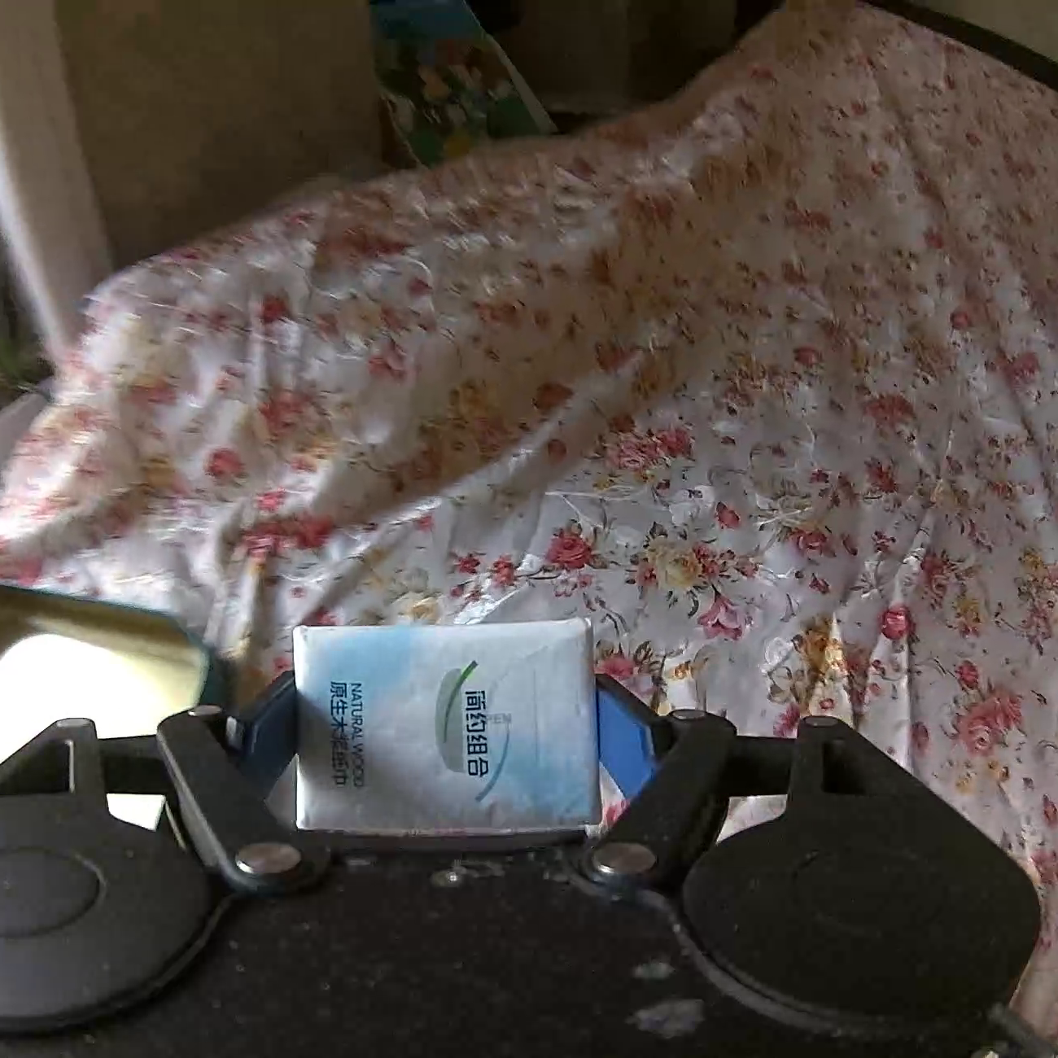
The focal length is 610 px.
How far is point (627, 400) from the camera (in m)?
0.36
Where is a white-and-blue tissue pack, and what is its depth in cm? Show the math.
Location: (427, 729)
Opposite edges: (299, 733), (595, 724)
Apparent size = √((595 - 299)² + (733 - 724)²) = 296 px
Real size ≈ 6.1 cm
Depth = focal length · real size / apparent size = 610 · 6.1 / 296 = 12.6 cm
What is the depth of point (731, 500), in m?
0.31
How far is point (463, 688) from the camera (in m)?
0.12
